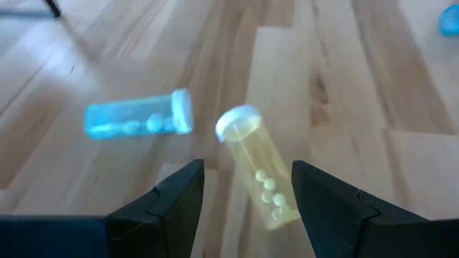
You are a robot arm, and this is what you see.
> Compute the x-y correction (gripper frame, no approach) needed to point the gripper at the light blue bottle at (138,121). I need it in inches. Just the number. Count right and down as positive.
[-2.7, -0.4]
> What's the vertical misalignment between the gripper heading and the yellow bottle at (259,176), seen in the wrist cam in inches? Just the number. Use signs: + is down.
0.6
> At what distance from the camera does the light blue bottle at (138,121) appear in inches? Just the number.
5.8
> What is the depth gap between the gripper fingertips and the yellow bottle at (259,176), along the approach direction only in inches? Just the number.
0.7
